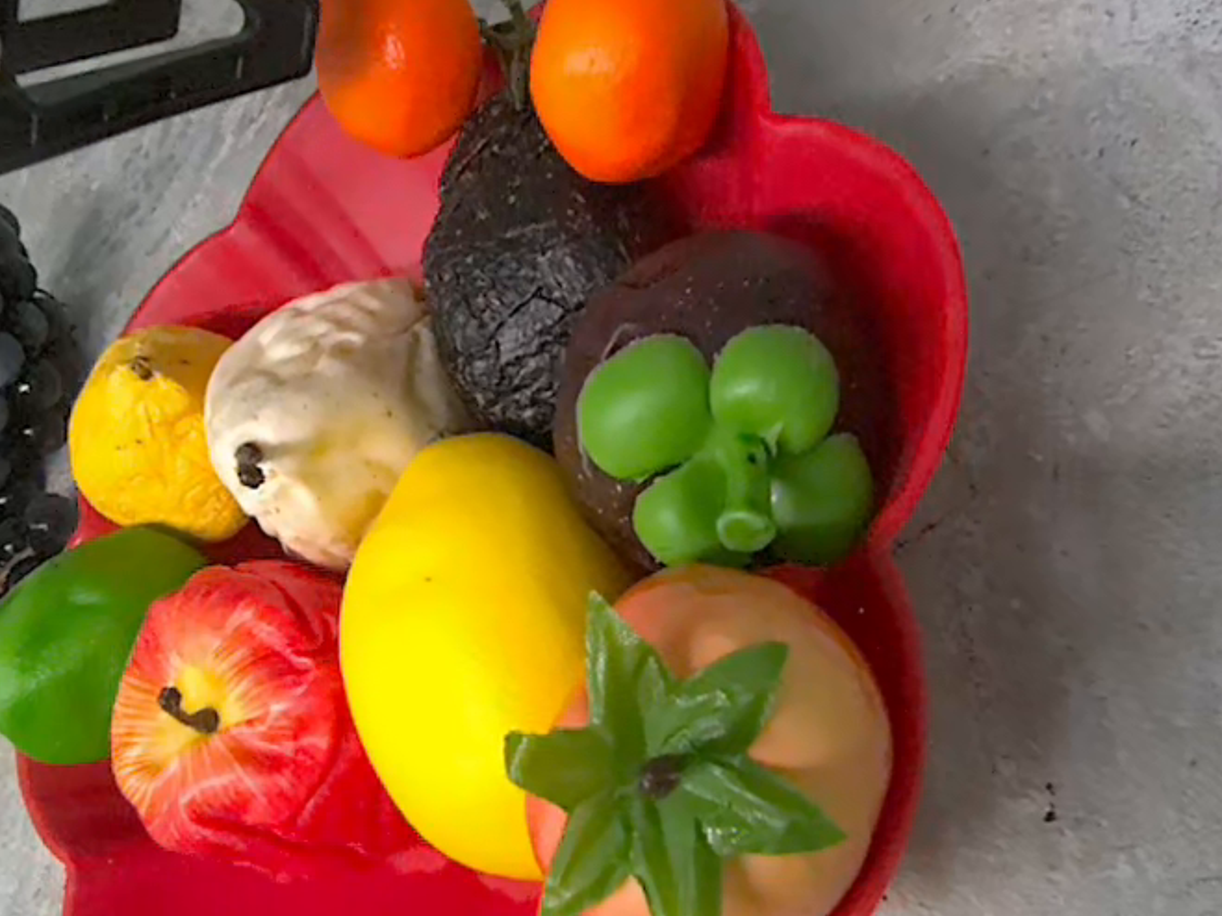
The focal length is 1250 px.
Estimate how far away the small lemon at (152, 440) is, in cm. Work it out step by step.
Physical size ≈ 4.7 cm
Edges: (143, 331), (160, 523)
Size in pixels = √((160 − 143)² + (523 − 331)²) = 193 px
Depth = focal length × physical size ÷ size in pixels = 1250 × 4.7 ÷ 193 = 30.4 cm
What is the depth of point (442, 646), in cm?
23.9
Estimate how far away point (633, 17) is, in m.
0.248
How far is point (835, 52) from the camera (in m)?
0.305
